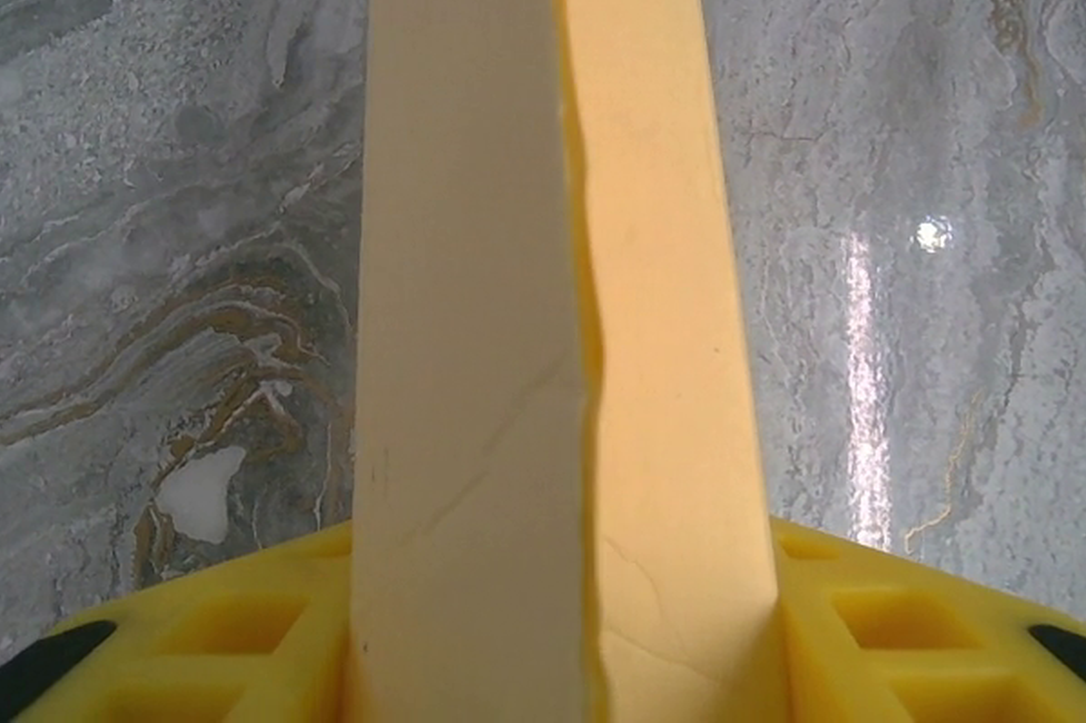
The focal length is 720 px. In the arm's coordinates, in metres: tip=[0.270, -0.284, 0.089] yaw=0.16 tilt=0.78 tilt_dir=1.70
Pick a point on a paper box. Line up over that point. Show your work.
Paper box: pixel (567, 215)
Going straight down, the gripper lands at: (567, 556)
Error right in the picture ≈ -0.001 m
Error up in the picture ≈ 0.031 m
Picture right, in the arm's axes = (cos(yaw), sin(yaw)) = (cos(0.16), sin(0.16)) = (0.987, 0.159)
Picture up, in the arm's axes = (-sin(yaw), cos(yaw)) = (-0.159, 0.987)
Move = error right × picture right + error up × picture up = -0.001 × (0.987, 0.159) + 0.031 × (-0.159, 0.987) = (-0.006, 0.030) m
Goal = tip + move = (0.270, -0.284) + (-0.006, 0.030) = (0.264, -0.254) m
Distance to move = √((-0.006)² + 0.030²) = 0.031 m
Lined up already (within 0.02 m)? 0.031 ≥ 0.02, so no
